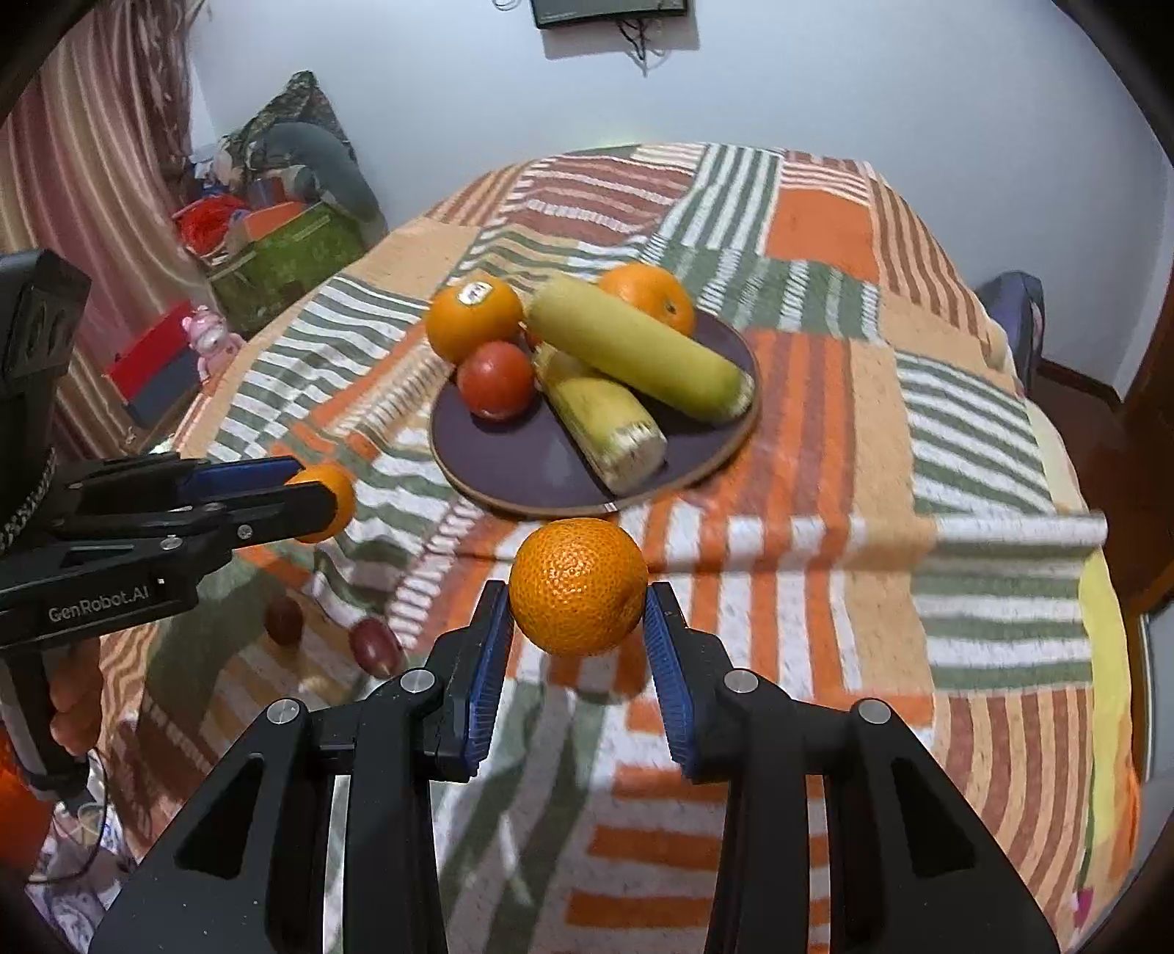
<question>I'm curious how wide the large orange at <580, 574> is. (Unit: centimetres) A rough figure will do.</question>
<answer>4 cm</answer>
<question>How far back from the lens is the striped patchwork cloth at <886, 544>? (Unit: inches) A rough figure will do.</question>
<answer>6 in</answer>
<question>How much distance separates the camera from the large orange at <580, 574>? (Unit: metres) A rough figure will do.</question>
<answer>0.11 m</answer>
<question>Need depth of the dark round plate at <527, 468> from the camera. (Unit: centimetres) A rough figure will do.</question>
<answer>23 cm</answer>
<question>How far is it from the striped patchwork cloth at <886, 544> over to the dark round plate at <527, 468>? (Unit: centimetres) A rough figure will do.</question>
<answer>17 cm</answer>
